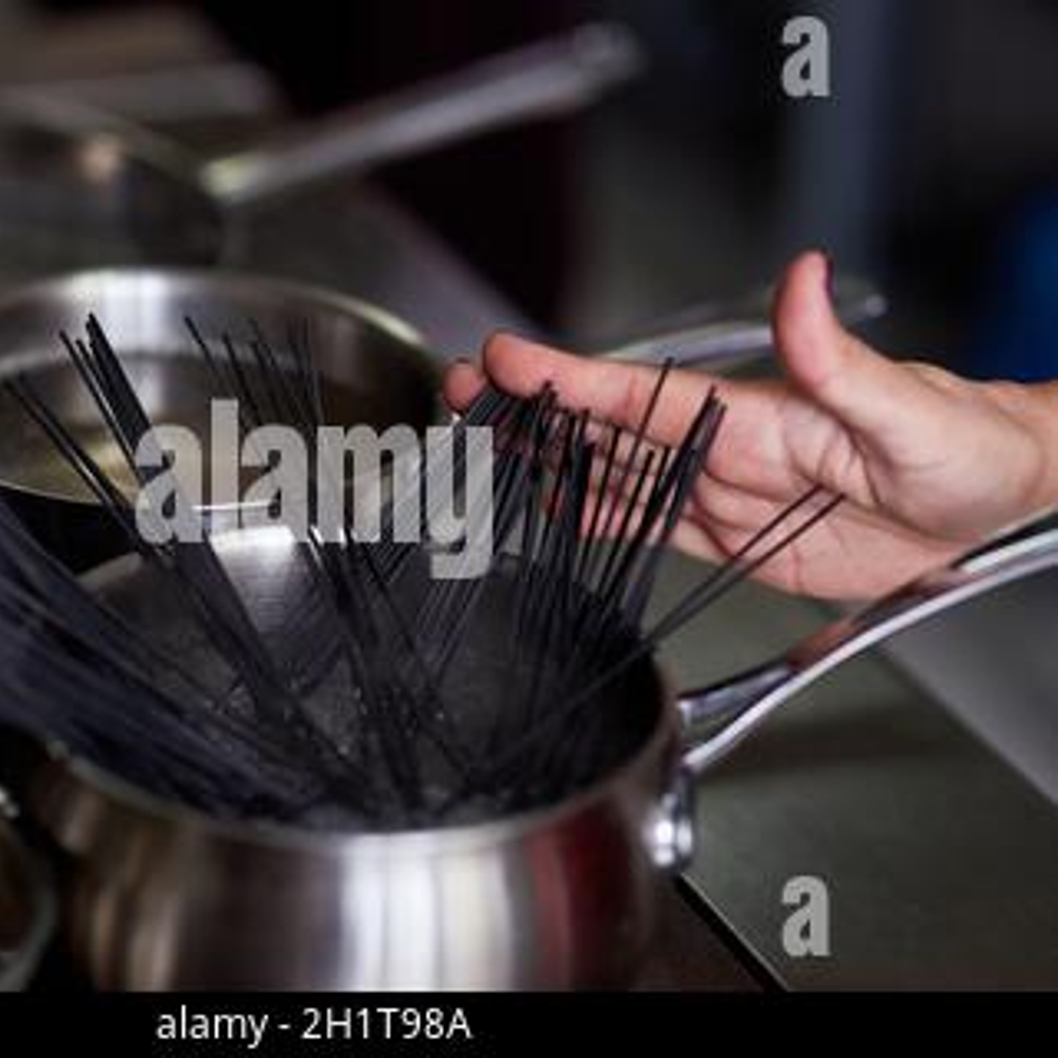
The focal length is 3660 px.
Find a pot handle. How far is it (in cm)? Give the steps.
Pixel: (434, 114)
Opposite edges: (206, 190), (636, 47)
Span in the image = sqrt((636 - 206)^2 + (190 - 47)^2) = 453 px
Actual span: about 18.8 cm
Distance = focal length * actual span / span in the image = 3660 * 18.8 / 453 = 151.9 cm
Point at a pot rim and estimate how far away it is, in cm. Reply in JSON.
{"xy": [140, 272], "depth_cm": 120.6}
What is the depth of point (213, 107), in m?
1.703
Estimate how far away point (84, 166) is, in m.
1.466
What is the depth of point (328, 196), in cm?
157.8
